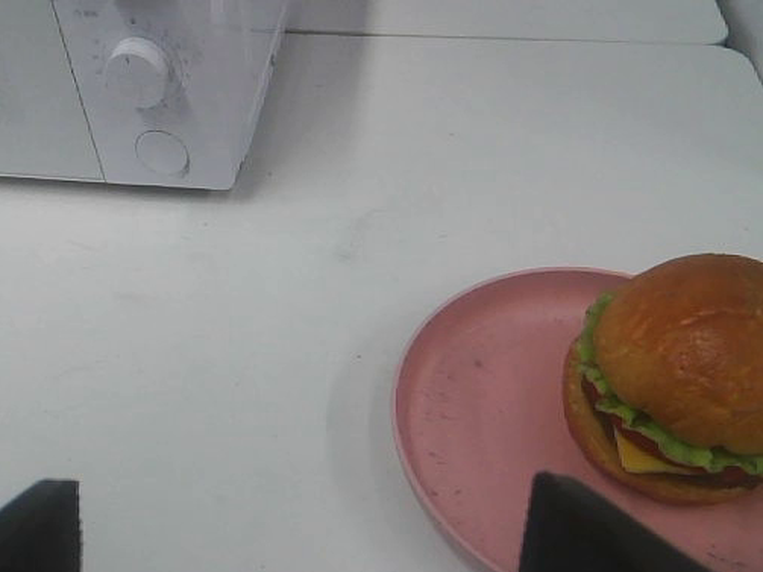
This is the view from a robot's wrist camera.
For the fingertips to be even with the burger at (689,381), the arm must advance 185 mm.
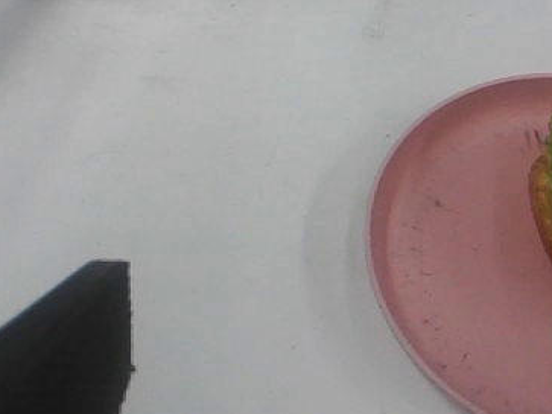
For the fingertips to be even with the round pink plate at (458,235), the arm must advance 247 mm.
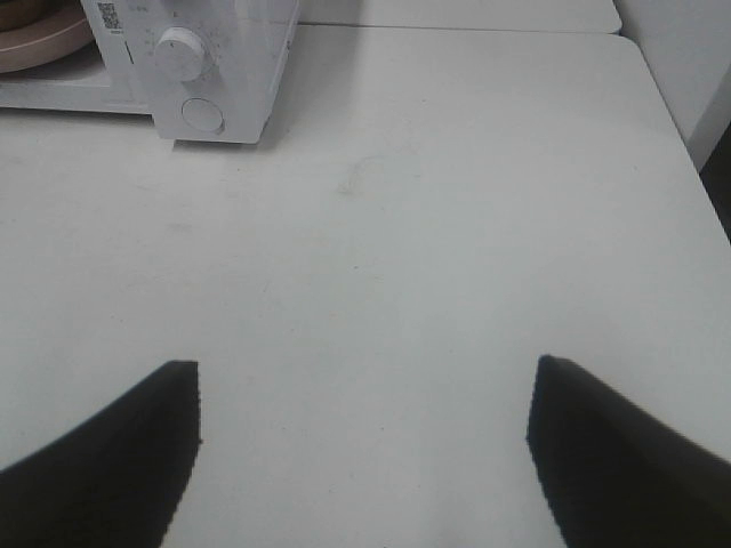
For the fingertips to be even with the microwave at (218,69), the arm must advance 384 mm.
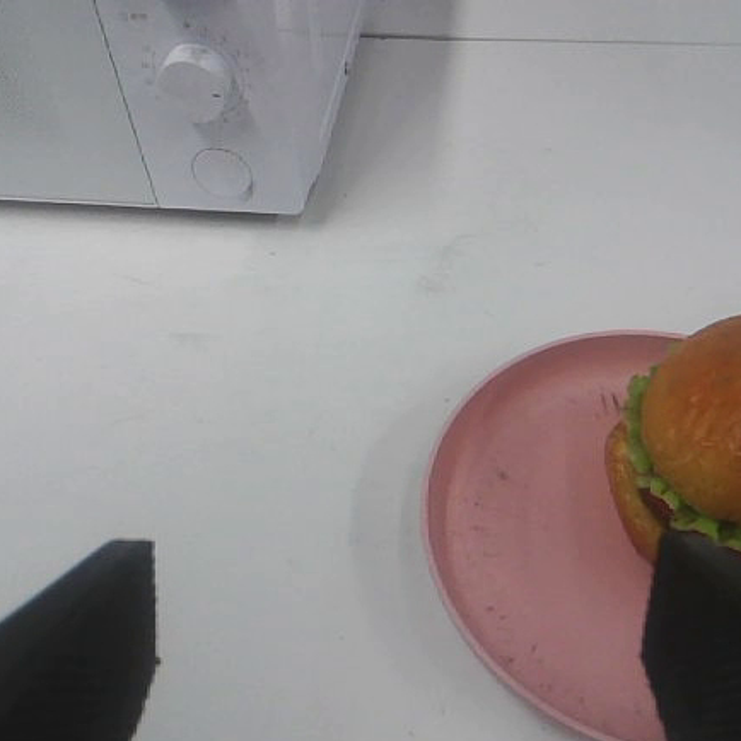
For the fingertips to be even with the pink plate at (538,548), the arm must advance 229 mm.
